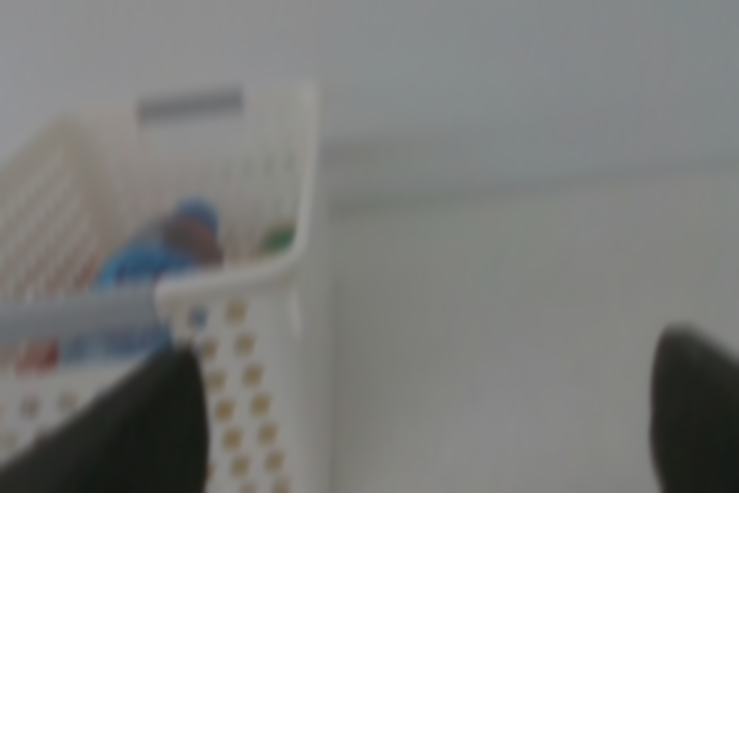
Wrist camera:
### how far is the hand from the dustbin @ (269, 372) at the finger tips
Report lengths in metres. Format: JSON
{"answer_m": 0.188}

